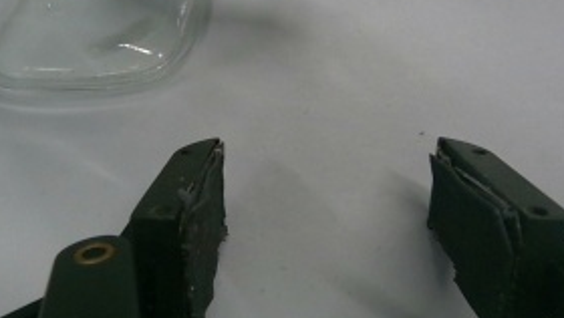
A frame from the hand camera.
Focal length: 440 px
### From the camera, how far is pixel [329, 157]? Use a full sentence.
From where the picture was taken, pixel [329, 157] is about 0.120 m away.

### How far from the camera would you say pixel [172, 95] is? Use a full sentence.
The depth at pixel [172, 95] is 0.132 m.

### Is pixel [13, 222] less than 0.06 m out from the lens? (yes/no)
No

